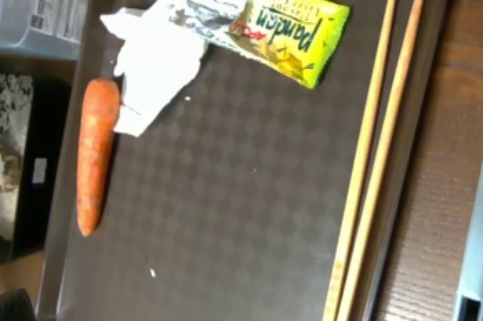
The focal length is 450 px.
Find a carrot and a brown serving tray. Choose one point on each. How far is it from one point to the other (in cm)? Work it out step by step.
Carrot: pixel (101, 108), depth ≈ 36.6 cm
Brown serving tray: pixel (181, 301), depth ≈ 34.3 cm
Gap across the image ≈ 16.7 cm
Depth gap = 36.6 - 34.3 = 2.3 cm
Straight-line distance = sqrt(gap across the image^2 + depth gap^2) = sqrt(16.7^2 + 2.3^2) = 16.9 cm
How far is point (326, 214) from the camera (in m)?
0.29
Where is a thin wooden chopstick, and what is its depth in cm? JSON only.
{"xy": [362, 239], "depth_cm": 26.9}
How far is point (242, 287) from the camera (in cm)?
31.6
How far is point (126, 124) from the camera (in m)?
0.37
